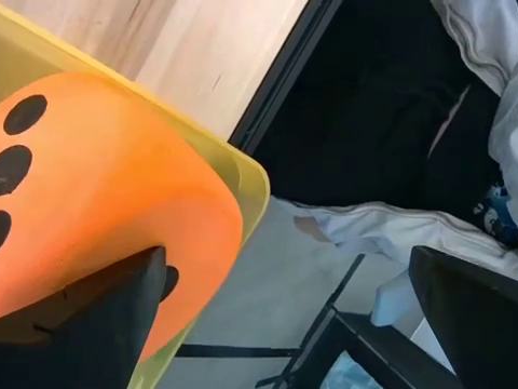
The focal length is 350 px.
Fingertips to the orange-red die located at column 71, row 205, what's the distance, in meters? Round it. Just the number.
0.06
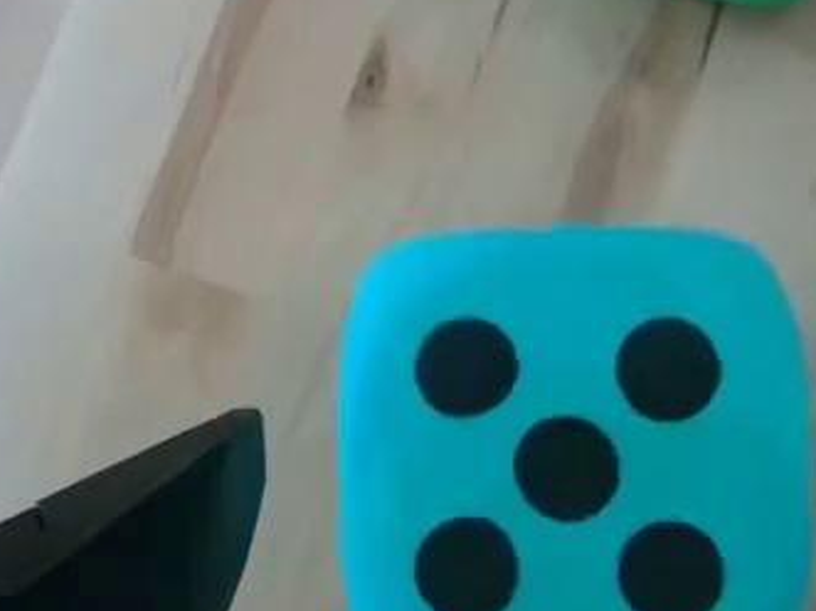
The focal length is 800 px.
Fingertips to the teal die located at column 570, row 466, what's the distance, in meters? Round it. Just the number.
0.02
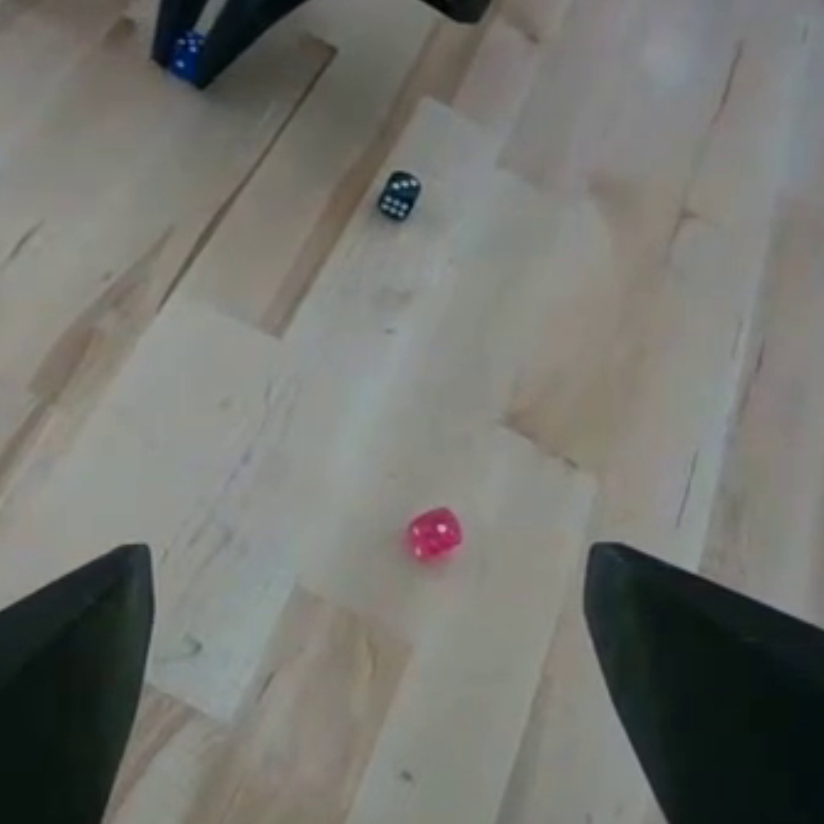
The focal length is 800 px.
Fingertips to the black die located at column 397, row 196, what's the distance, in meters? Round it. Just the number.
0.24
